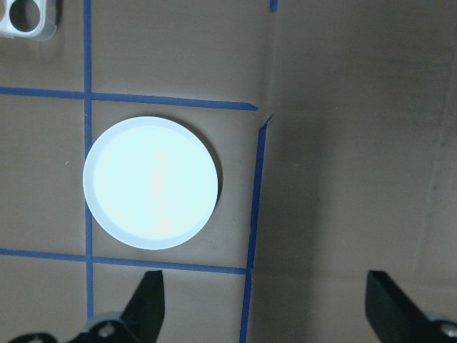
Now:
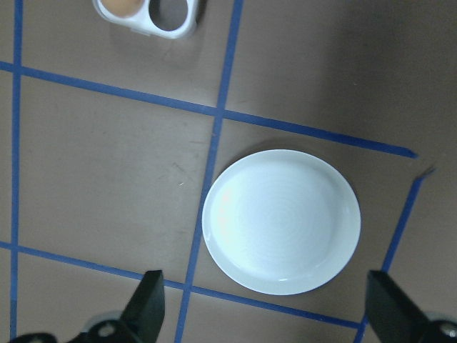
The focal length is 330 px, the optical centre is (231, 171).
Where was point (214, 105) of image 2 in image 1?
[82, 90]
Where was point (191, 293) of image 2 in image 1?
[93, 263]
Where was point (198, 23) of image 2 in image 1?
[58, 24]
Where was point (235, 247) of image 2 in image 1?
[123, 213]
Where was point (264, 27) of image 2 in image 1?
[110, 20]
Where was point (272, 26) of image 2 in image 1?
[116, 18]
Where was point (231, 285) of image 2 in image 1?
[125, 249]
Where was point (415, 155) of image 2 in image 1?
[256, 107]
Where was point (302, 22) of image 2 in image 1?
[140, 12]
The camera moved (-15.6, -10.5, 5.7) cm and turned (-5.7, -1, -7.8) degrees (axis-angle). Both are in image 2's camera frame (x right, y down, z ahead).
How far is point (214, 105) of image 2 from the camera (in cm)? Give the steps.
In image 1: (82, 90)
Lens distortion: small
Corrected for the turn = (82, 90) rotated by (5.7, 1, 7.8) degrees = (99, 35)
Shift in x = 99 - 214 = -115 px
Pixels from centre = 99 - 231 = -132 px
Depth = (focal length * move right - pixels from centre * move ahead) / shift = (330 * (-15.6) - (-132) * 5.7) / (-115) = (-5148 - (-752.4)) / (-115) = -4395.6 / (-115) = 38.2 cm
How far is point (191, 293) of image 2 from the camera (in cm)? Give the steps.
In image 1: (93, 263)
Lens distortion: small
Corrected for the turn = (93, 263) rotated by (5.7, 1, 7.8) degrees = (94, 210)
Shift in x = 94 - 191 = -97 px
Pixels from centre = 94 - 231 = -137 px
Depth = (focal length * move right - pixels from centre * move ahead) / shift = (330 * (-15.6) - (-137) * 5.7) / (-97) = (-5148 - (-780.9)) / (-97) = -4367.1 / (-97) = 45.0 cm
